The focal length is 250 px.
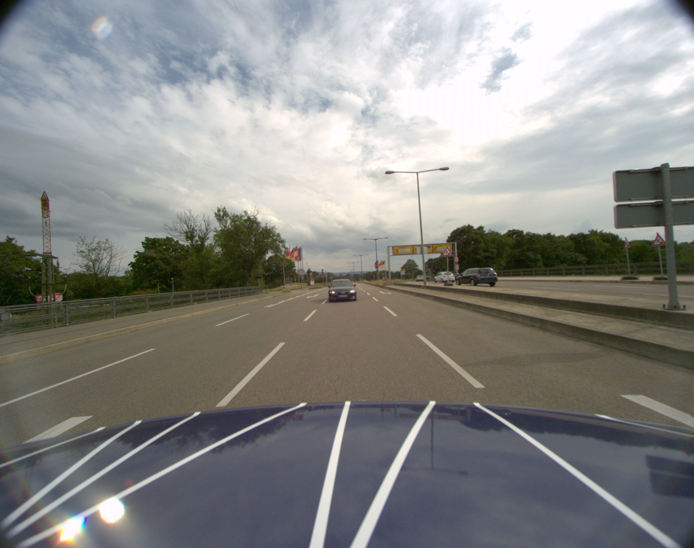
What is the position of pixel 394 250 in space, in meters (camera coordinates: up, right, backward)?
(4.30, 8.77, -45.96)

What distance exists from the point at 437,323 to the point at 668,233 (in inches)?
209

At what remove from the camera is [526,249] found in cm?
5838

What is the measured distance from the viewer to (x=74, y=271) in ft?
147

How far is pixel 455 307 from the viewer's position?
11527 mm

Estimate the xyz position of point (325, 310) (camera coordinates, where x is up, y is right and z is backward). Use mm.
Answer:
(-1814, -1078, -12471)

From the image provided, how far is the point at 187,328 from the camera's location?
9.87 metres

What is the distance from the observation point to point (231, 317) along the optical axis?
12101 mm

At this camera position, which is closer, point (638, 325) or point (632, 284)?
point (638, 325)

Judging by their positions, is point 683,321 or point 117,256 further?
point 117,256

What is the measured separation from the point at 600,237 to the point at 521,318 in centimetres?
10277

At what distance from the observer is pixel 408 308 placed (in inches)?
471

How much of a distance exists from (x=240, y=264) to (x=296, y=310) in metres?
23.7

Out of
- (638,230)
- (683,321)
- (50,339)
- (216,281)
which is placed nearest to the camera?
(683,321)

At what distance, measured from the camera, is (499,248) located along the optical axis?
193 ft

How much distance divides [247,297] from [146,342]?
19.6m

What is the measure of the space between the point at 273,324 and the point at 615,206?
1006 centimetres

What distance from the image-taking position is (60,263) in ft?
70.2

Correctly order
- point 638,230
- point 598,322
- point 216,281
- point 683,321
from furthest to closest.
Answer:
point 216,281 → point 598,322 → point 638,230 → point 683,321

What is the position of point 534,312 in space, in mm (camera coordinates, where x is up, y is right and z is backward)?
(-1216, 5922, -7874)

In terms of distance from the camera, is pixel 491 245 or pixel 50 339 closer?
pixel 50 339

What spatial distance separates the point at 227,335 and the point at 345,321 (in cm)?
393

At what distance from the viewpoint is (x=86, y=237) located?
47099mm
